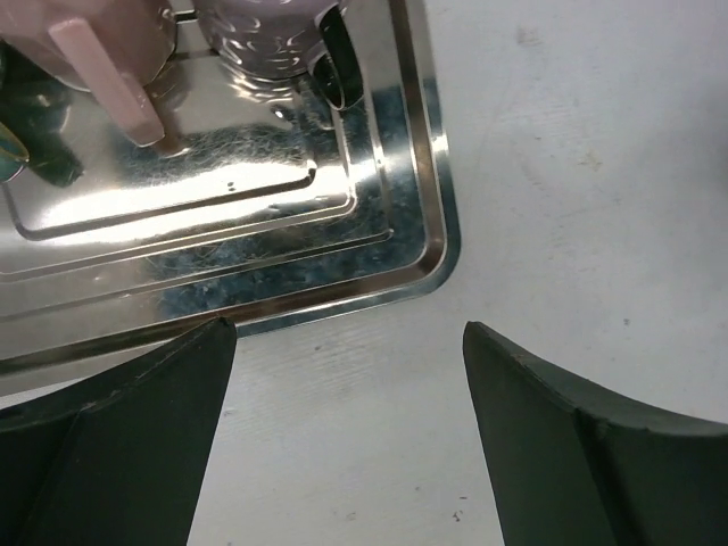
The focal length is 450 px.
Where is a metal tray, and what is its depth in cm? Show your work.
Pixel: (279, 211)
Edges: (178, 44), (240, 334)
Apparent span = sqrt((240 - 178)^2 + (334 - 44)^2) = 297 px
Real span ≈ 17.7 cm
Distance from the camera = focal length * real span / apparent span = 450 * 17.7 / 297 = 26.8 cm
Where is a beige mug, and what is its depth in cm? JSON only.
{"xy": [105, 48], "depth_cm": 19.4}
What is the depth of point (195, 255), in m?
0.278
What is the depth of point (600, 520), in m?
0.068
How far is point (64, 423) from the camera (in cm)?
6.8
